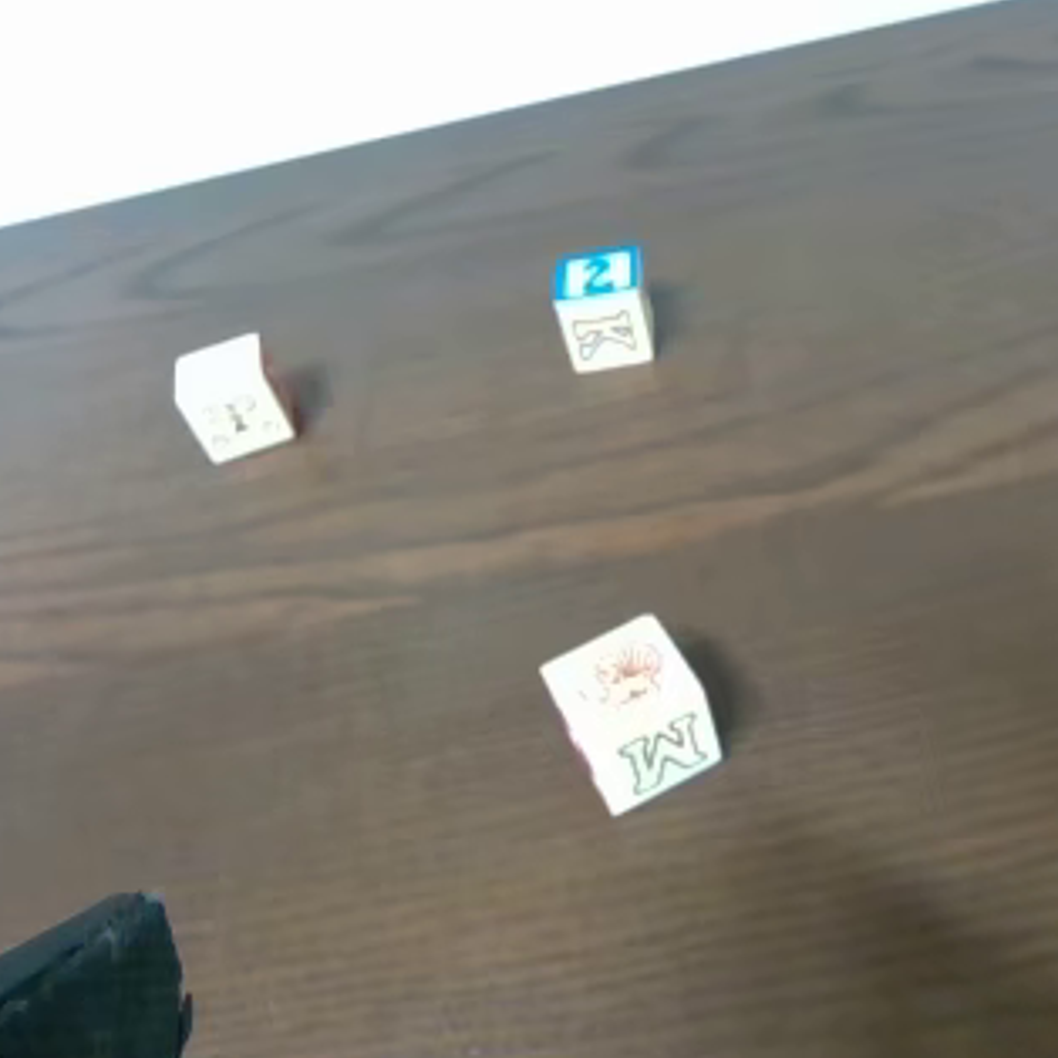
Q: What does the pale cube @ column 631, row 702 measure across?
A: 3.2 centimeters
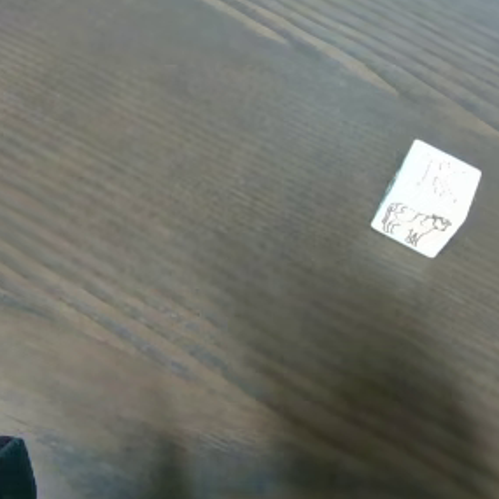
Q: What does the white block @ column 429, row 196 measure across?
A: 3.1 centimeters
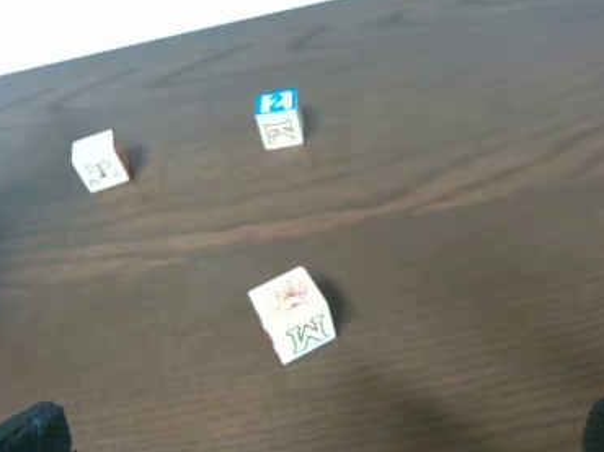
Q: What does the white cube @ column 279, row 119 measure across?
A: 3.0 centimeters
